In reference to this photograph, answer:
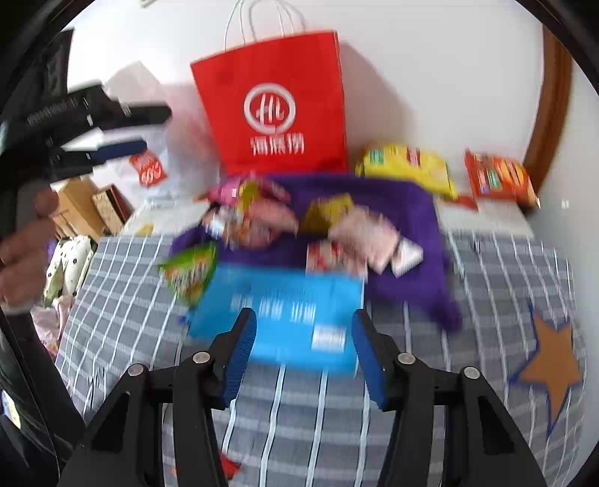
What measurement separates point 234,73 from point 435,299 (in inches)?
15.91

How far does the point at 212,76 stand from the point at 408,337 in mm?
449

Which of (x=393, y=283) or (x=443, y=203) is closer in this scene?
(x=393, y=283)

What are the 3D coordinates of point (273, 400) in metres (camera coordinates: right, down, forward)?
(-0.030, 0.143, 0.193)

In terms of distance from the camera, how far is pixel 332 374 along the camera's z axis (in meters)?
0.205

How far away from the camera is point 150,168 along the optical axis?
364 mm

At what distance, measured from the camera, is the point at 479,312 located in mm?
210

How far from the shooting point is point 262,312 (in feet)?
0.637

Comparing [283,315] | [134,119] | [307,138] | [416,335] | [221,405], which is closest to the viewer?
[221,405]

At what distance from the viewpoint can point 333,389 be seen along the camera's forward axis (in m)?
0.195

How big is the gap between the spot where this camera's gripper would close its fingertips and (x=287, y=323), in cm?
6.2

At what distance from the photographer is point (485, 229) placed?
291mm

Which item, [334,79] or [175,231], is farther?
[175,231]

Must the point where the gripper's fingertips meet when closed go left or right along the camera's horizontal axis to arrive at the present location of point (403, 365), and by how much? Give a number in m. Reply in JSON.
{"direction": "right", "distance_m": 0.034}

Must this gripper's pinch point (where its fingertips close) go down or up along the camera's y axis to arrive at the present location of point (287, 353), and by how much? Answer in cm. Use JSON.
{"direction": "down", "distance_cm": 4.2}

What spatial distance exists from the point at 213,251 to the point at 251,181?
12.9cm

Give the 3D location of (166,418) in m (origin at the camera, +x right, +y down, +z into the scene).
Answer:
(-0.154, 0.183, 0.174)

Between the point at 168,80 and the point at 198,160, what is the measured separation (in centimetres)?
22.5

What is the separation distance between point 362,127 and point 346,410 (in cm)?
46.8

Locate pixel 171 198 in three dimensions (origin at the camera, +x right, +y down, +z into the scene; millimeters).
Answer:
(-292, -123, 435)

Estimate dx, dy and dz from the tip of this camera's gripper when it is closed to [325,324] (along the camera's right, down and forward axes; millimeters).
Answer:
(16, 20, 52)

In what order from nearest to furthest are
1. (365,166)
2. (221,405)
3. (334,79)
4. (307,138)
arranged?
(221,405)
(334,79)
(307,138)
(365,166)

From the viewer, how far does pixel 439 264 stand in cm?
22.6

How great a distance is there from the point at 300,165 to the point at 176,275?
26.9 cm

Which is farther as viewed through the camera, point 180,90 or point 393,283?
point 180,90

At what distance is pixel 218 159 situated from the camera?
1.374 feet

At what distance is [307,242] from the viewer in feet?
1.024
